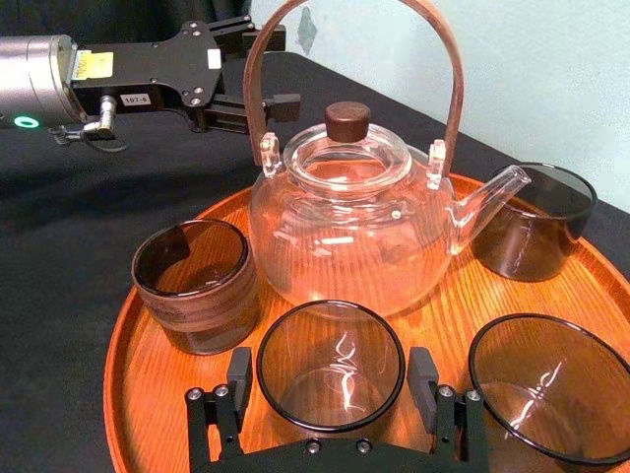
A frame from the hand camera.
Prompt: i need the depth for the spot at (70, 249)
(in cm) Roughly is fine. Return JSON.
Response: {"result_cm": 34}

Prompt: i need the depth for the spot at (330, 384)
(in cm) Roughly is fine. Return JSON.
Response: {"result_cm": 20}

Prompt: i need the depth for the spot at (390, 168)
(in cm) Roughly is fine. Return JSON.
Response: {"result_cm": 23}

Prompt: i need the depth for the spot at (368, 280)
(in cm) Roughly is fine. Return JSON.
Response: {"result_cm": 23}

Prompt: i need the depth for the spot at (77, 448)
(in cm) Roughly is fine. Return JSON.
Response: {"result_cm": 21}

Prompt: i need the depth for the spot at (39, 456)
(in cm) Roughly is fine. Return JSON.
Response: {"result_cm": 21}

